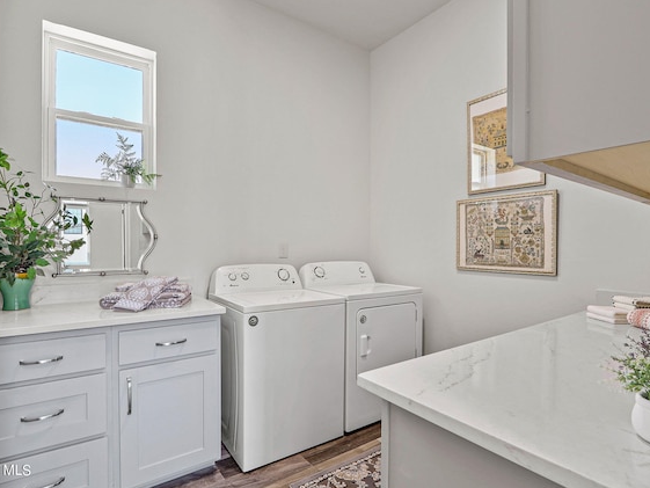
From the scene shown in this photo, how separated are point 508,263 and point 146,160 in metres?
2.38

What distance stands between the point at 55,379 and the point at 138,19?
6.70 ft

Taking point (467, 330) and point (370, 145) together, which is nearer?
point (467, 330)

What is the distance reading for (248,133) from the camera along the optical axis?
256 cm

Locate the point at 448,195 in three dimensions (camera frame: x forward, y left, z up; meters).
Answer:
(2.58, -0.90, 0.35)

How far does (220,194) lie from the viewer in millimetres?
2432

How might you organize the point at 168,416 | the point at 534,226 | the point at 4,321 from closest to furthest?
the point at 4,321 < the point at 168,416 < the point at 534,226

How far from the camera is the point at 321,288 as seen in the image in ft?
8.66

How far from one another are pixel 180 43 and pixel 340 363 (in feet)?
7.49

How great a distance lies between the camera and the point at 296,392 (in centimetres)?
204

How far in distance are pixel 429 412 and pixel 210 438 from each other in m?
1.53

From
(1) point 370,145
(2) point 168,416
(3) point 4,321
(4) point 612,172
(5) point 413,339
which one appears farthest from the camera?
(1) point 370,145

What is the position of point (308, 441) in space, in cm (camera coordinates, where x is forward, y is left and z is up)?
(209, 10, -117)

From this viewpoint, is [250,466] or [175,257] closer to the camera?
[250,466]

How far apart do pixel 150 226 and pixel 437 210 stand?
78.2 inches

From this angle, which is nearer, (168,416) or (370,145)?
(168,416)

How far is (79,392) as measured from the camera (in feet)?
4.92

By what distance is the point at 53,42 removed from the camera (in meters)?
1.98

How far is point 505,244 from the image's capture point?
2266 mm

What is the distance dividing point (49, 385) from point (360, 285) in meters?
1.99

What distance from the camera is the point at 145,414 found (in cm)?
166

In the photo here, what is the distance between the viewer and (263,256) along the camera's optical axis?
260 cm

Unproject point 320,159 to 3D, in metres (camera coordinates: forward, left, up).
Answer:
(2.93, 0.04, 0.70)
